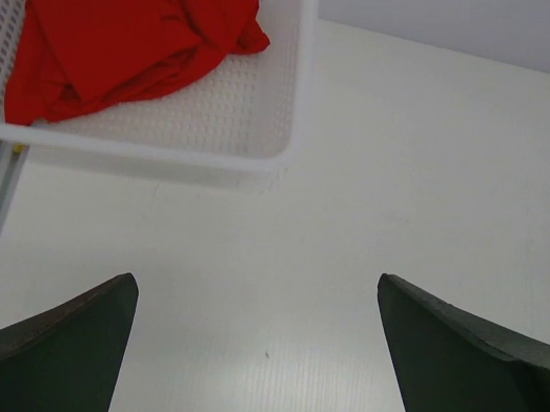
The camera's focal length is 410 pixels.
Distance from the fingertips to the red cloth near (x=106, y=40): 38.1 cm.
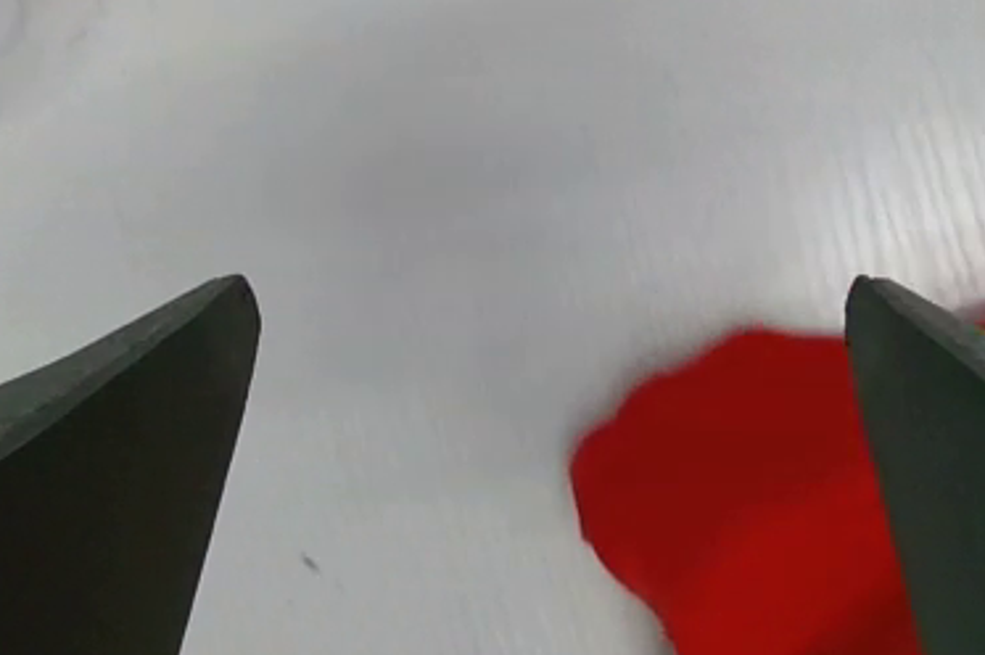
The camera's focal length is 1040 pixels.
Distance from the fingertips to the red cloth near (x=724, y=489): 15.3 cm.
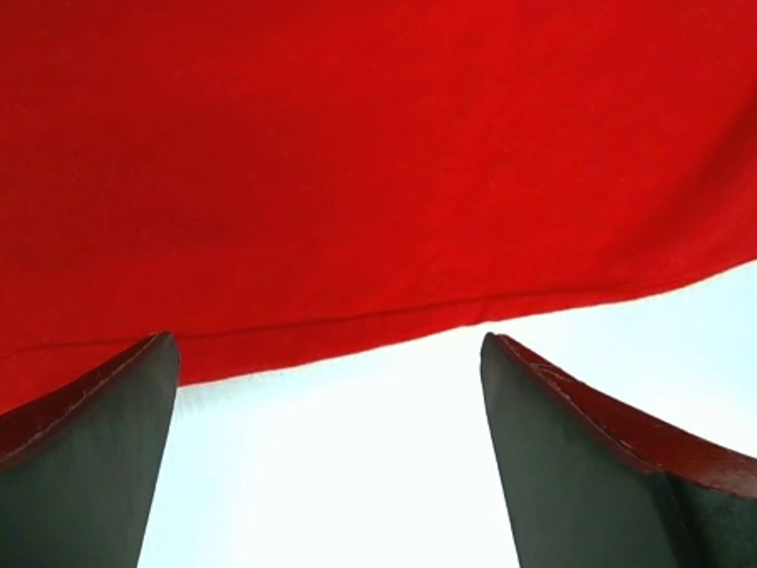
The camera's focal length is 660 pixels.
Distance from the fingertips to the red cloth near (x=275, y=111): 9.0 cm.
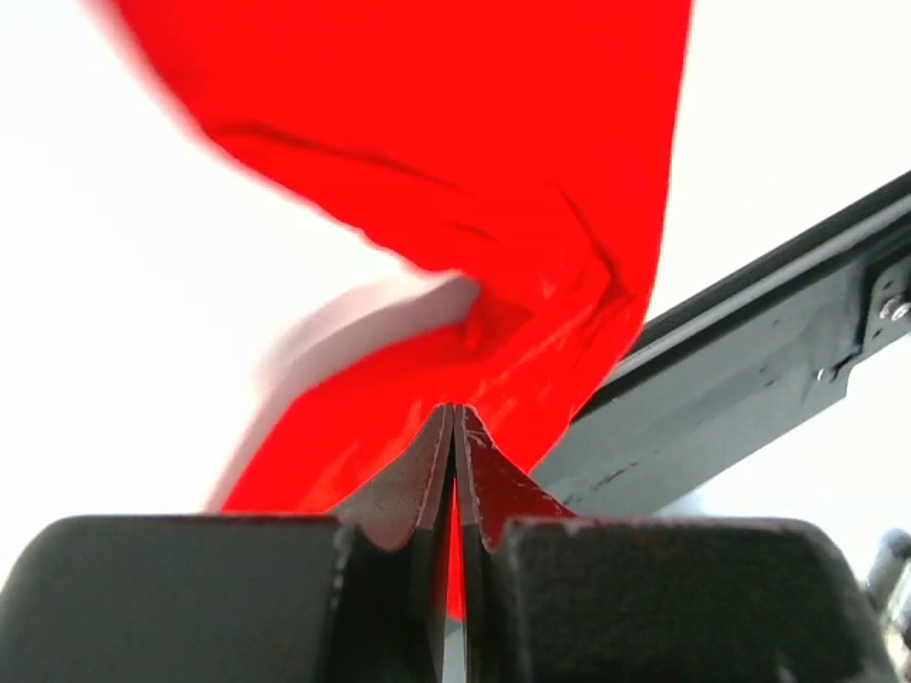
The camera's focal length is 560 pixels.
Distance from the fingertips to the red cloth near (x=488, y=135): 10.0 cm.
